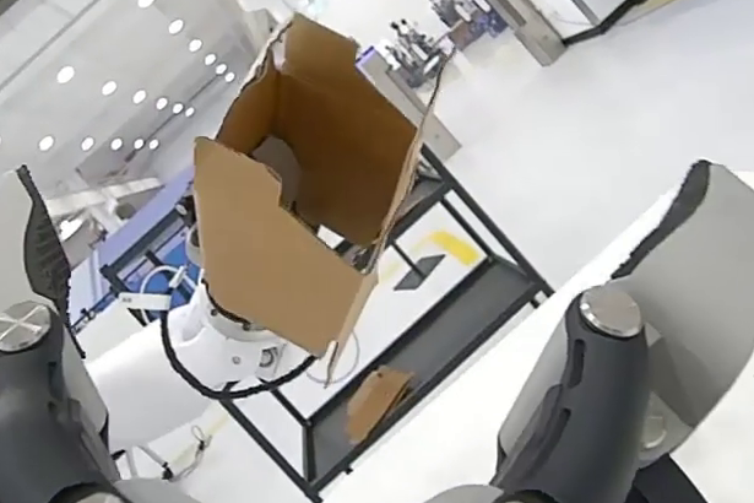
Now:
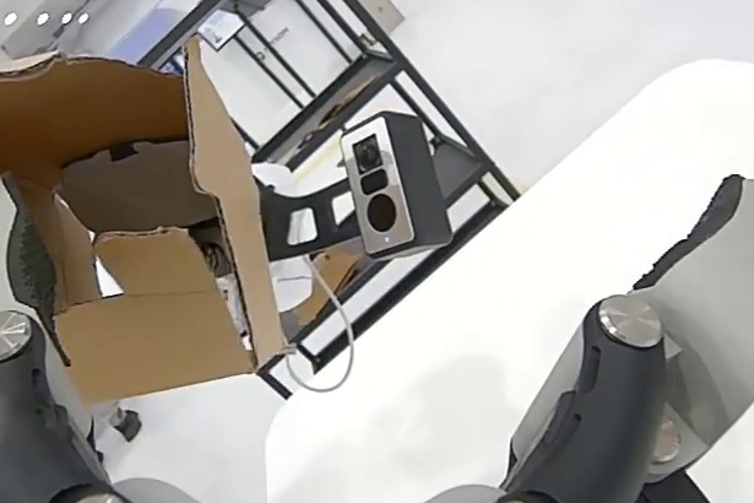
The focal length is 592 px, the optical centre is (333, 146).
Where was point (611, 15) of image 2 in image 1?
[660, 139]
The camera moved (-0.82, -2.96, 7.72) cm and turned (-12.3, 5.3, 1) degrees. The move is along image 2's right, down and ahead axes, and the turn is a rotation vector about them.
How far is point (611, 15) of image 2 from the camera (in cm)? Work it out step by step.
In image 1: (660, 139)
Lens distortion: too large to triangulate
Depth ≈ 227.0 cm
